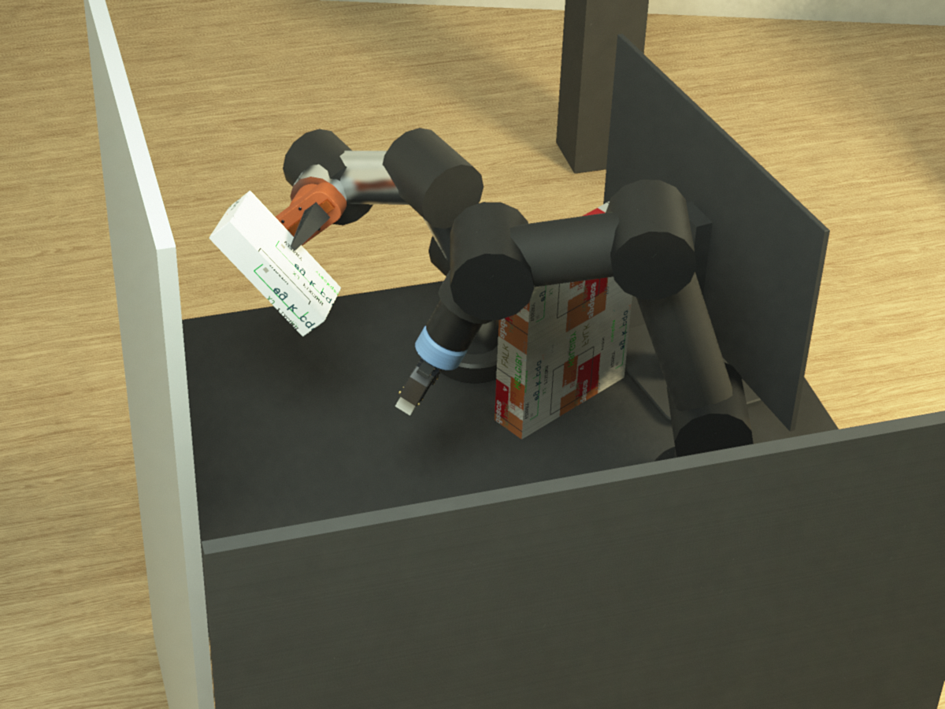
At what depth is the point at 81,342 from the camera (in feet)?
12.77

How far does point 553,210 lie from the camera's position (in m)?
4.30

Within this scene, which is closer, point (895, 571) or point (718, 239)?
point (895, 571)

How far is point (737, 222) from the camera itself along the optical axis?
8.350 feet

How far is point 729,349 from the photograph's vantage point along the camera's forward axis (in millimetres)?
2654

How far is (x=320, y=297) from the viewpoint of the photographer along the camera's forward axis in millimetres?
2480

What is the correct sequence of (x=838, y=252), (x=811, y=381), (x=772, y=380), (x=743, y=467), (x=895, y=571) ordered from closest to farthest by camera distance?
(x=743, y=467) < (x=895, y=571) < (x=772, y=380) < (x=811, y=381) < (x=838, y=252)

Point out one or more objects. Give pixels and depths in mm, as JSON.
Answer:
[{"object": "monitor", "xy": [731, 234], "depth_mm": 2569}]

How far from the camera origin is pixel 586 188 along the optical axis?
4.38 meters

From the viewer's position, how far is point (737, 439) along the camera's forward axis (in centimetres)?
246.1

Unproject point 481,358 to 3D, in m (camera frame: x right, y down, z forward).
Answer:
(0.013, 0.006, 2.752)

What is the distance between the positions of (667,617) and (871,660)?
0.33 m

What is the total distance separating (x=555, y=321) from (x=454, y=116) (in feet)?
6.87

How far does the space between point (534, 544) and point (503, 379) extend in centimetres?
52.4

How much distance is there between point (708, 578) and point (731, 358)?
473mm

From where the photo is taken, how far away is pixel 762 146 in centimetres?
453.7

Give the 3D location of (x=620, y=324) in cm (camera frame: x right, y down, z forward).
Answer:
(20.8, -4.2, 270.5)

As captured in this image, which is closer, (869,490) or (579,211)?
(869,490)
